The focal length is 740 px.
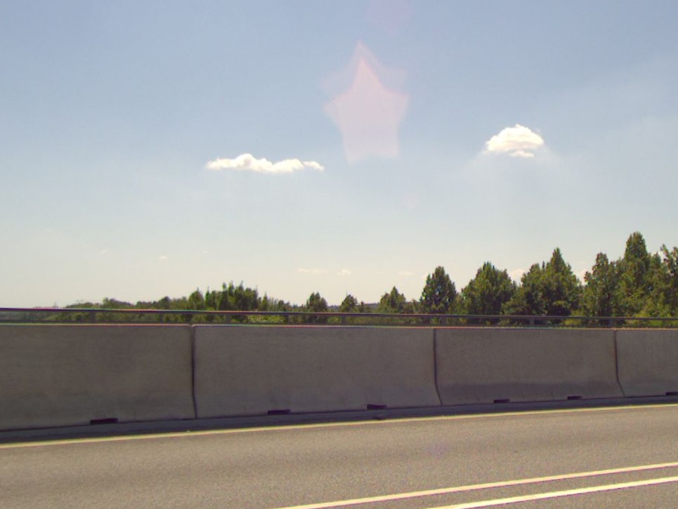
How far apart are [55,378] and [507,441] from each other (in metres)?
5.20

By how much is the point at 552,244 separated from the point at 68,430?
61.1 metres

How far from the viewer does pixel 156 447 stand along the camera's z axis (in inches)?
297

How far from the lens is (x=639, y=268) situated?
5072 cm

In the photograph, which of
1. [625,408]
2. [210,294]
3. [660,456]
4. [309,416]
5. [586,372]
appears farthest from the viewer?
[210,294]

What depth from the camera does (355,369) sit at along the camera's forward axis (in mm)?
10306

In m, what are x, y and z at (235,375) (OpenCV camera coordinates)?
(-1.31, 1.51, 9.63)

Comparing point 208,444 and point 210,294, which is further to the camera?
point 210,294

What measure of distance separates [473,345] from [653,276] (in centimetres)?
3801

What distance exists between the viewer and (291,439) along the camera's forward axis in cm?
792

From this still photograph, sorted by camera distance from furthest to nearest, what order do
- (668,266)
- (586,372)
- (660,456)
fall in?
(668,266) > (586,372) > (660,456)

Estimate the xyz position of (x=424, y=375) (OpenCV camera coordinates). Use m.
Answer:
(1.26, 1.70, 10.69)

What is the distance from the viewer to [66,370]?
8851mm

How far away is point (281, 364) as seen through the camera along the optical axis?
990cm

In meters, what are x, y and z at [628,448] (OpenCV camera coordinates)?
(3.06, 1.97, 7.40)

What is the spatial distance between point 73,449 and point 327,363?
3.66 meters

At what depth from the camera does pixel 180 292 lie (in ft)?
185

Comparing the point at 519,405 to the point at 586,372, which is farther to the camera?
the point at 586,372

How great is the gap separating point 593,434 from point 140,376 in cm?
544

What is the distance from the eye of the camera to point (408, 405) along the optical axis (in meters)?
10.3

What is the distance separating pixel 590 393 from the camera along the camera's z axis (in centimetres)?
1159

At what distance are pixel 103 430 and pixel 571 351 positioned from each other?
7.25 metres

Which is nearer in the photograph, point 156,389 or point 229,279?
point 156,389
